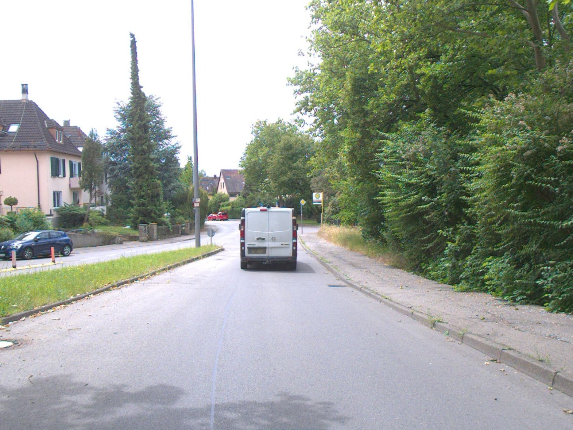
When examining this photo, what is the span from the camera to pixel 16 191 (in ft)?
164

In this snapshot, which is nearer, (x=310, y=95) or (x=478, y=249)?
(x=478, y=249)

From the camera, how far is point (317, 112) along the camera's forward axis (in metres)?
29.3

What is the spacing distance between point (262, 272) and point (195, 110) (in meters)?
12.9

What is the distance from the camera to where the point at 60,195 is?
5352 cm

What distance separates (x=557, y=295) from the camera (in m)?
8.78

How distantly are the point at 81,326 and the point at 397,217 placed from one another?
11340 mm

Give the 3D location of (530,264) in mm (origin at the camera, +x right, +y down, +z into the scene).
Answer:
(4710, 908, 11454)

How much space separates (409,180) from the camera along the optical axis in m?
15.1

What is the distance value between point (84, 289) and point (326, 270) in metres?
9.49

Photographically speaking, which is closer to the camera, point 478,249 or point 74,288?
point 74,288

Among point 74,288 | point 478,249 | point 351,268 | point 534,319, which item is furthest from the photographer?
point 351,268

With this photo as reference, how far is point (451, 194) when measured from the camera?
1367 cm

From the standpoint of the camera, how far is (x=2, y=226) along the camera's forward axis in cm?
3613

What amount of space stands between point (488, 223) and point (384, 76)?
20.0 ft

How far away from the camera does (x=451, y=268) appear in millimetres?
13961

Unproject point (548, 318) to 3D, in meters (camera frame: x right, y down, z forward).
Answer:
(3.62, 1.36, 8.22)

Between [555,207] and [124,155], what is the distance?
59.6m

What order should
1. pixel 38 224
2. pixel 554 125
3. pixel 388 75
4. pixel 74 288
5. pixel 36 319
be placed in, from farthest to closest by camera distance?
pixel 38 224, pixel 388 75, pixel 74 288, pixel 554 125, pixel 36 319

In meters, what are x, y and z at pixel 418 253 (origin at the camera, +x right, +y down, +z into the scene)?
(3.86, 1.07, 17.34)

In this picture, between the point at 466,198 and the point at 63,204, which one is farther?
the point at 63,204

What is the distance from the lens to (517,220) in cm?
989

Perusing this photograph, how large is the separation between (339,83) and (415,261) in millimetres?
9414
